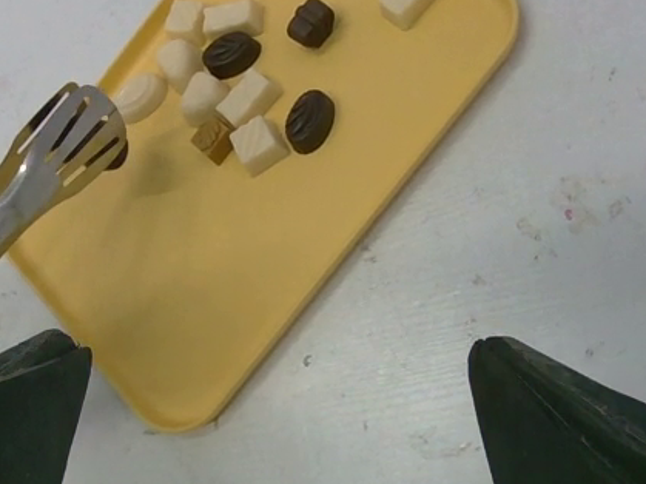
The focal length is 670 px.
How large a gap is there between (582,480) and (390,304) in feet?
0.812

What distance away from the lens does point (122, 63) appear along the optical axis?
1.473ft

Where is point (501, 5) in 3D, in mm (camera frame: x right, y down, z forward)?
(95, -126, 364)

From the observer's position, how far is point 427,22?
1.245 ft

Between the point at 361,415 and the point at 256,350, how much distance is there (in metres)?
0.068

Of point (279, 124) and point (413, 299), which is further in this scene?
point (279, 124)

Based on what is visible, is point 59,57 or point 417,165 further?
point 59,57

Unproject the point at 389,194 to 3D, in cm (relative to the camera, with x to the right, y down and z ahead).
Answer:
(3.4, -2.4, 35.2)

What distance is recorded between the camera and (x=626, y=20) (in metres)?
0.342

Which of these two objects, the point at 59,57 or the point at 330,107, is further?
the point at 59,57

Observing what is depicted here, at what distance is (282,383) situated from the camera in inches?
13.92

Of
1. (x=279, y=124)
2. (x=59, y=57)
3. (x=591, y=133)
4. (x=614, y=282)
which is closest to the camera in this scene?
(x=614, y=282)

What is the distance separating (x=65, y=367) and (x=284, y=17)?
32.8cm

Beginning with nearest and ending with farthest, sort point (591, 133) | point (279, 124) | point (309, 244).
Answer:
point (591, 133)
point (309, 244)
point (279, 124)

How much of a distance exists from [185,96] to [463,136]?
6.64 inches

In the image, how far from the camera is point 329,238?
36.5 centimetres

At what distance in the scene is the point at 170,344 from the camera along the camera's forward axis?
38.3 cm

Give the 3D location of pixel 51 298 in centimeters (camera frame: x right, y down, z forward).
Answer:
(-17.4, 3.6, 41.8)

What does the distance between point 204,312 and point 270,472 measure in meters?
0.097

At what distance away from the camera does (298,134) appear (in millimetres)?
375

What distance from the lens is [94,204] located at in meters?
0.432

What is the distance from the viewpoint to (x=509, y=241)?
33.2 centimetres

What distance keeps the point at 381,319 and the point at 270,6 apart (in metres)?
0.213
